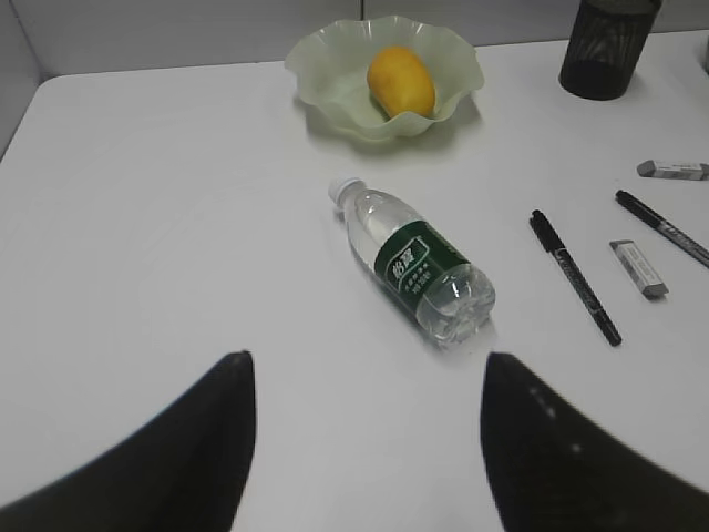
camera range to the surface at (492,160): 55.5 centimetres
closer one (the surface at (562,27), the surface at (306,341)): the surface at (306,341)
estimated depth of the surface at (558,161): 55.3 centimetres
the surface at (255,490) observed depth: 33.6 centimetres
